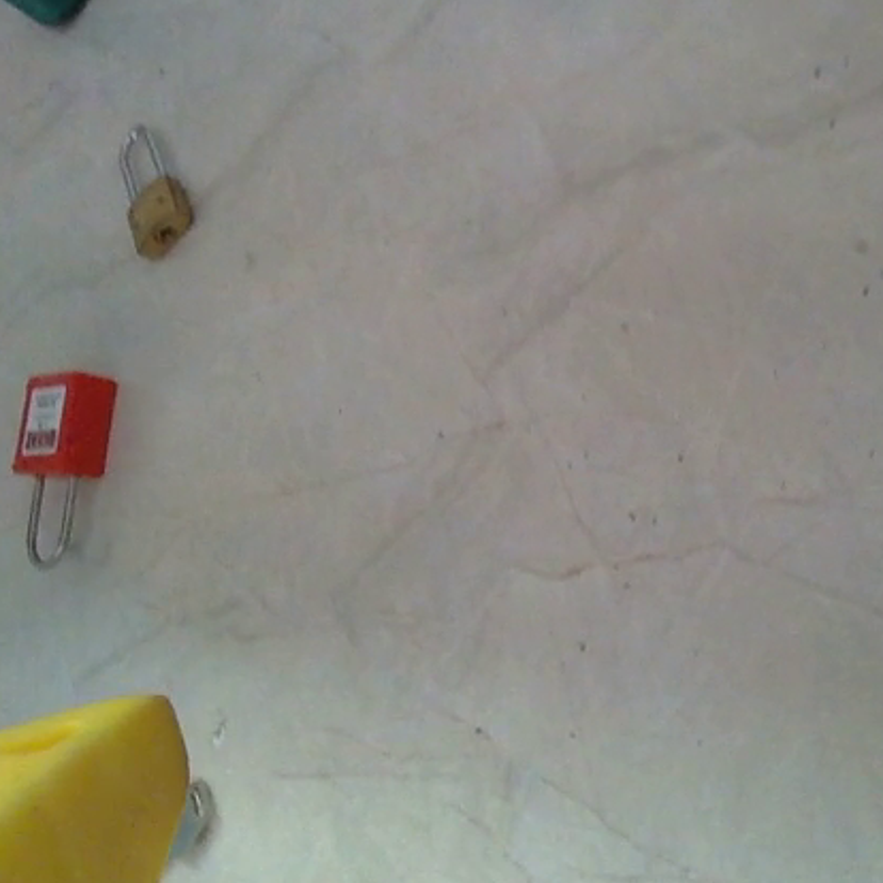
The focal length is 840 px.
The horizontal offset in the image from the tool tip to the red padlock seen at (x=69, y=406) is 8.7 inches left.
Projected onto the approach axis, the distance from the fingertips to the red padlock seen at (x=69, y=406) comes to 10.2 inches.
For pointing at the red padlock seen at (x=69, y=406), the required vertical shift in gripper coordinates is down.
